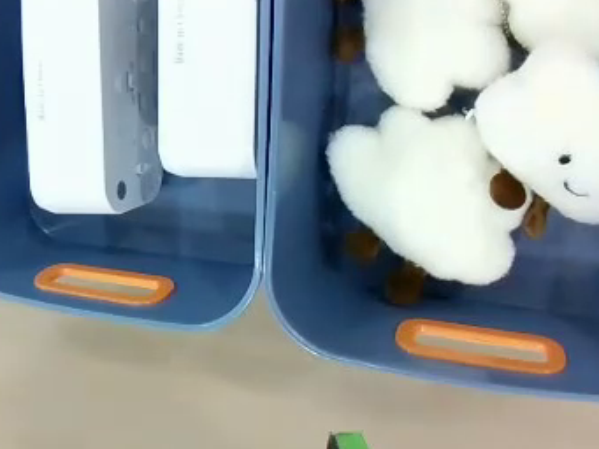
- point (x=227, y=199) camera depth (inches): 13
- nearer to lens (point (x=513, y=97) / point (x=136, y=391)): point (x=513, y=97)
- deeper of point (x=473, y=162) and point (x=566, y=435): point (x=566, y=435)
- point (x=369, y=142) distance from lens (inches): 11
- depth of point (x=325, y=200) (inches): 13
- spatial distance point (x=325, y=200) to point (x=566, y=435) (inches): 8
